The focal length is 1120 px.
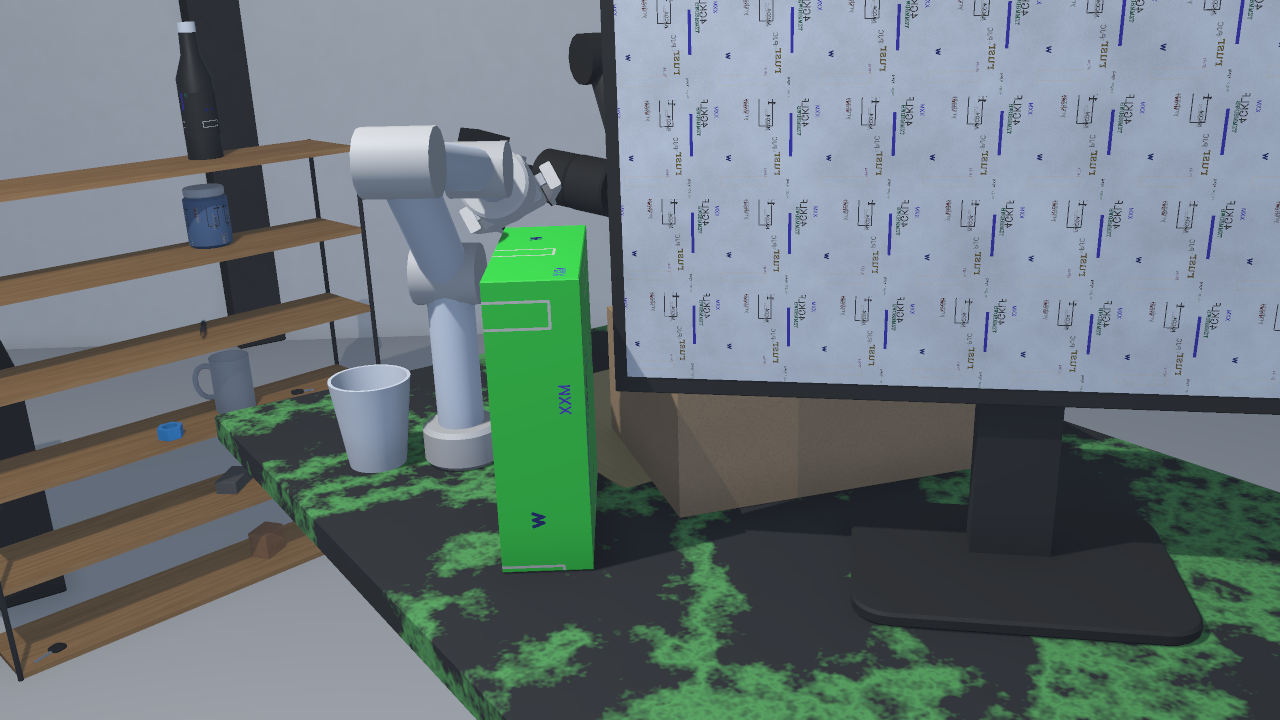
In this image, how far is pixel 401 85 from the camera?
10.929ft

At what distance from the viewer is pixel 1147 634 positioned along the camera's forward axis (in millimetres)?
696

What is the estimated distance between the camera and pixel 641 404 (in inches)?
37.44

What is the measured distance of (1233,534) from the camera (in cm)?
83.0

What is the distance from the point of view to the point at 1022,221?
2.319 ft

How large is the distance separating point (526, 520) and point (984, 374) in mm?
331

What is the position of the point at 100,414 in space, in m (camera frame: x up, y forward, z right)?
(-0.146, 2.998, -1.447)

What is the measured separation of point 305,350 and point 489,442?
2653mm

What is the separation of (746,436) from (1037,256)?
0.881 feet

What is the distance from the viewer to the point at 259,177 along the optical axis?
340.8 cm

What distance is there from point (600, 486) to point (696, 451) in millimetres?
113

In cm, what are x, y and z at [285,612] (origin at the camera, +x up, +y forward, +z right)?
(-45.5, 201.3, -63.8)

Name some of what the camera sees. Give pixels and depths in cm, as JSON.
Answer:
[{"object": "cup", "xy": [373, 415], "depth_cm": 95.9}, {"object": "box", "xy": [541, 397], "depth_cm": 76.5}]

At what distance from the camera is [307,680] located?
1813 mm

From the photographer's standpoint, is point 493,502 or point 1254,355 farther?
point 493,502

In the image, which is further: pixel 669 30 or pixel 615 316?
pixel 615 316

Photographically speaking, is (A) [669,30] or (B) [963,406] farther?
(B) [963,406]

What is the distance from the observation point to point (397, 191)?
0.805 m
